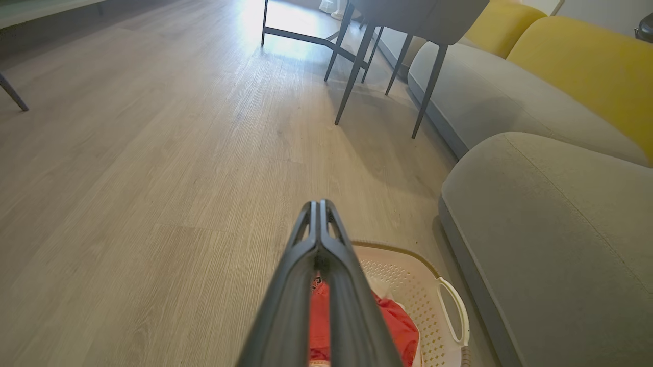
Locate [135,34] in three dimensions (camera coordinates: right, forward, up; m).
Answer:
(-1.069, 1.366, 0.798)

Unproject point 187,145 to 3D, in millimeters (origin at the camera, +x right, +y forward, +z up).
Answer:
(-442, 800, 96)

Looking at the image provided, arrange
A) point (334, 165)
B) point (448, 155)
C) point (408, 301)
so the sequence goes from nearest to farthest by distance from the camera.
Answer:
1. point (408, 301)
2. point (334, 165)
3. point (448, 155)

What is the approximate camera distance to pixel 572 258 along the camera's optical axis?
387mm

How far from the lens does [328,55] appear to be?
1.85 metres

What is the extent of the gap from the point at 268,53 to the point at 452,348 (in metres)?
1.70

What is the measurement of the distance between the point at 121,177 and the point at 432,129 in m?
1.32

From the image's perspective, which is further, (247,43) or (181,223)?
(247,43)

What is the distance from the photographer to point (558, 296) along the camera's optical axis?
390mm

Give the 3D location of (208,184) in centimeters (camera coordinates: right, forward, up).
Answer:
(-32.7, 69.9, -2.6)

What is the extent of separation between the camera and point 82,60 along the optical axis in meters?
1.04

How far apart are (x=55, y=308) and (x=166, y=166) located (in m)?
0.40

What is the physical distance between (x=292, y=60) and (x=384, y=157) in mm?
988

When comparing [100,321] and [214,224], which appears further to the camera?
[214,224]

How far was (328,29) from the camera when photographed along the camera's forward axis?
2.44 metres

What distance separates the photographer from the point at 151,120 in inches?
33.55

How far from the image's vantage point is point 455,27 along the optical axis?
2.918 feet

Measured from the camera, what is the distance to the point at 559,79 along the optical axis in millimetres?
1259

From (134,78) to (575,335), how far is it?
1507mm

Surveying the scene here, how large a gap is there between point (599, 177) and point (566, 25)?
1429 mm

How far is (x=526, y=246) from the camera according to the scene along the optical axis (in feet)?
1.51

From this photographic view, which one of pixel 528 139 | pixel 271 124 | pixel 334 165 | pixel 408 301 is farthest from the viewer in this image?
pixel 271 124

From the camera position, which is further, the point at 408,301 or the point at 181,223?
the point at 181,223
